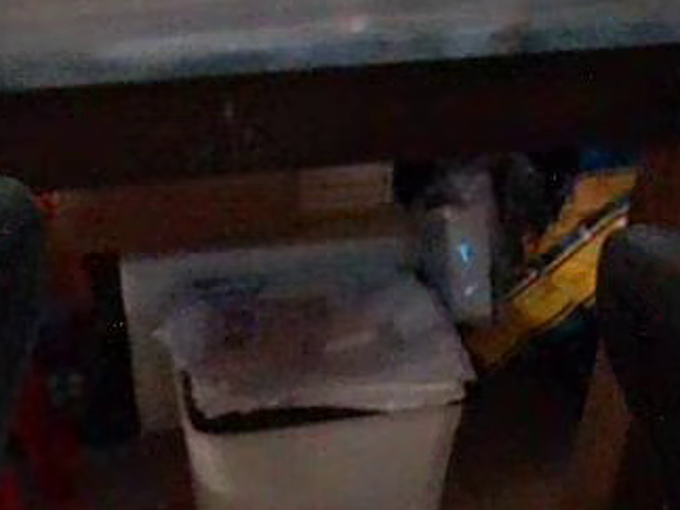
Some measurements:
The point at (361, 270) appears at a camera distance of 104.6 cm.
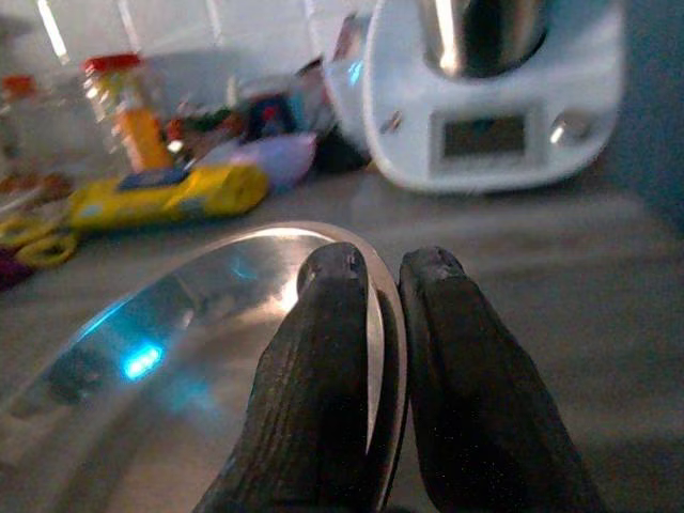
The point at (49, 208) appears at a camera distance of 55.6 cm.
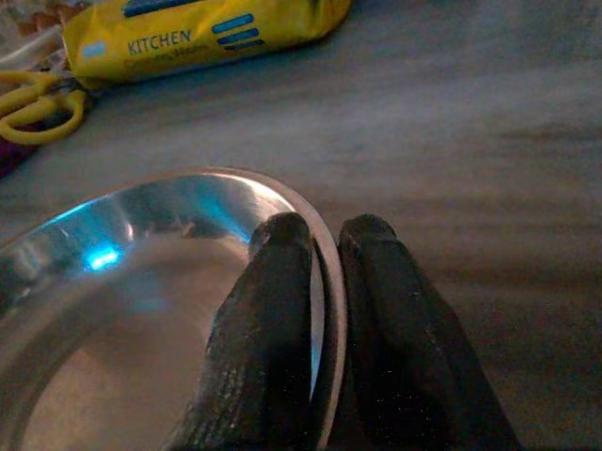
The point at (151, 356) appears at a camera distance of 13.6 cm.
